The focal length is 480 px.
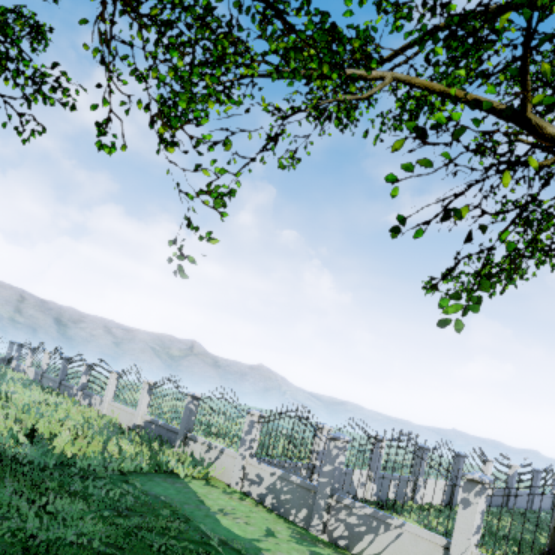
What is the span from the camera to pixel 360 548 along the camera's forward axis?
9.88m

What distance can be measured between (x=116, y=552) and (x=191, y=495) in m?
4.76

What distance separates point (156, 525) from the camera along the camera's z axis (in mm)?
7764

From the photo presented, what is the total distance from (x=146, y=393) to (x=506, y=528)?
15.1 m

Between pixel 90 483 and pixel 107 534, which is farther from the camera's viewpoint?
pixel 90 483

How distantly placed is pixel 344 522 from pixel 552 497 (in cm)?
2581

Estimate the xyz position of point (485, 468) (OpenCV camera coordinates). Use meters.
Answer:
(10.10, 9.53, 23.55)

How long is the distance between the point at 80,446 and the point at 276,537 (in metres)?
6.82

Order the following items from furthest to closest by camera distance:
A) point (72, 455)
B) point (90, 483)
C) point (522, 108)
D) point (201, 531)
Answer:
point (522, 108) > point (72, 455) > point (90, 483) > point (201, 531)

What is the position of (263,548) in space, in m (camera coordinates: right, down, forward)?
(-0.27, 5.10, 8.35)

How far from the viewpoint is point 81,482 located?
9.59 meters

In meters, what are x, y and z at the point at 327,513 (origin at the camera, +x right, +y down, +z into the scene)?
(1.17, 5.58, 10.73)

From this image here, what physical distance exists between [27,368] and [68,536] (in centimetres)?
2681

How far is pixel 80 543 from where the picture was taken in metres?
6.38

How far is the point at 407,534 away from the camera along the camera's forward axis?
30.6 feet

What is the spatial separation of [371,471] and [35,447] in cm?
1187

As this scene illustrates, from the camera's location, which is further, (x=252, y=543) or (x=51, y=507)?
(x=252, y=543)

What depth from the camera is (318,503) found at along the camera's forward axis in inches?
427

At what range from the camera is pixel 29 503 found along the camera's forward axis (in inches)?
288

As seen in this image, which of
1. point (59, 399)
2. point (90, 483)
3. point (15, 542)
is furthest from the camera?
point (59, 399)

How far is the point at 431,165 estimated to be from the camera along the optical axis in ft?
18.5

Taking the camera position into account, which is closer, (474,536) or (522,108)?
(474,536)

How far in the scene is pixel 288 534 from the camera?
9.68 meters
